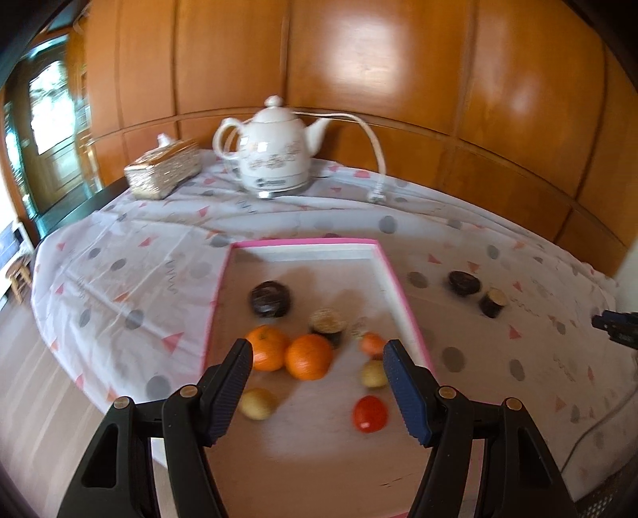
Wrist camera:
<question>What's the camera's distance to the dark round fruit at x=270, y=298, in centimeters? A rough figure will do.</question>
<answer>The dark round fruit at x=270, y=298 sits about 24cm away.</answer>
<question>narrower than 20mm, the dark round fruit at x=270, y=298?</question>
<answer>No.</answer>
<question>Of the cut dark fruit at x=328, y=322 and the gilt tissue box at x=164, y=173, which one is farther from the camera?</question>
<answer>Farther: the gilt tissue box</answer>
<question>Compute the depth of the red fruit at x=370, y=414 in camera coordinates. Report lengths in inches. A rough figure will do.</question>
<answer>I'd estimate 6in.</answer>
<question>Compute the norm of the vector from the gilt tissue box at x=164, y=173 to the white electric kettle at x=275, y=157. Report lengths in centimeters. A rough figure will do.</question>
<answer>Around 28cm, point to point.</answer>
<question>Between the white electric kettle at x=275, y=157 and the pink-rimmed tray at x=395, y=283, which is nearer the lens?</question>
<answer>The pink-rimmed tray, by the look of it.</answer>
